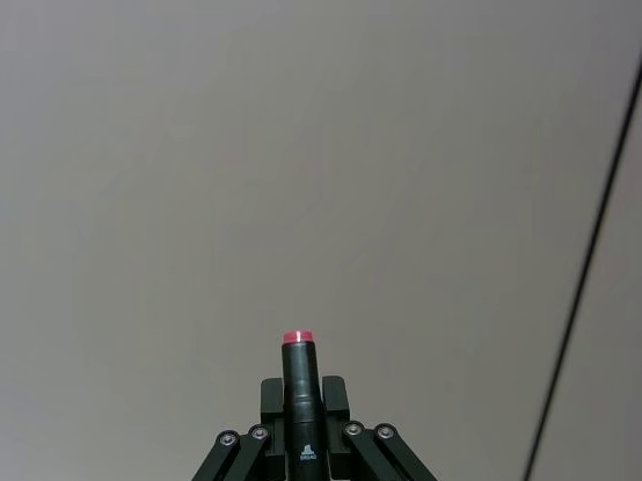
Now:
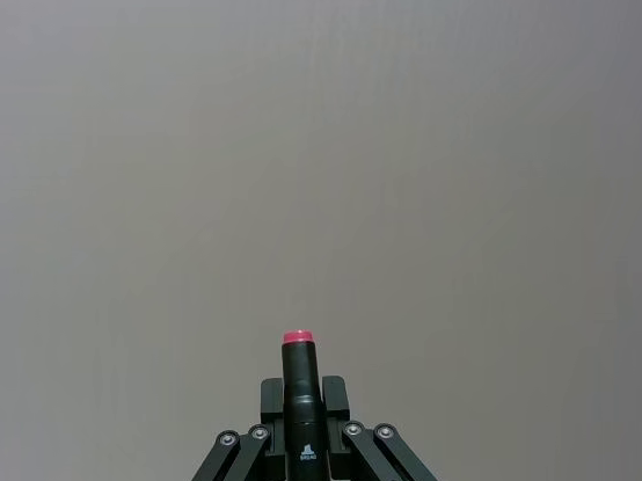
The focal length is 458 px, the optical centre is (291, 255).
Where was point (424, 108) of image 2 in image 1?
[271, 40]
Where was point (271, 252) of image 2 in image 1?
[144, 190]
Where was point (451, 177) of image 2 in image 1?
[302, 111]
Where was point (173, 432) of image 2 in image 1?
[79, 363]
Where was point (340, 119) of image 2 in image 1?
[193, 55]
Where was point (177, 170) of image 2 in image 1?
[46, 112]
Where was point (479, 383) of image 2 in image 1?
[340, 305]
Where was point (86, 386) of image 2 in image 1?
out of view
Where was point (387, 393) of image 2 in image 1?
[262, 318]
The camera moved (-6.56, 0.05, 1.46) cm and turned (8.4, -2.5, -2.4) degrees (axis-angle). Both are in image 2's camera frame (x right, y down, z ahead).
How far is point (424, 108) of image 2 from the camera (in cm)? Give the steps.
Same point in image 1: (271, 40)
Lens distortion: small
With the camera's turn undone = (271, 40) rotated by (-8.4, 2.5, 2.4) degrees = (299, 117)
Disparity in x = 299 - 424 = -125 px
Pixels from centre = 299 - 291 = 8 px
Depth = (focal length · move right - pixels from centre · move ahead) / disparity = (458 · (-6.56) - 8 · 1.46) / (-125) = (-3004.48 - 11.68) / (-125) = -3016.16 / (-125) = 24.1 cm
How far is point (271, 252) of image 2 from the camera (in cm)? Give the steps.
Same point in image 1: (144, 190)
Lens distortion: small
With the camera's turn undone = (144, 190) rotated by (-8.4, 2.5, 2.4) degrees = (169, 252)
Disparity in x = 169 - 271 = -102 px
Pixels from centre = 169 - 291 = -122 px
Depth = (focal length · move right - pixels from centre · move ahead) / disparity = (458 · (-6.56) - (-122) · 1.46) / (-102) = (-3004.48 - (-178.12)) / (-102) = -2826.36 / (-102) = 27.7 cm
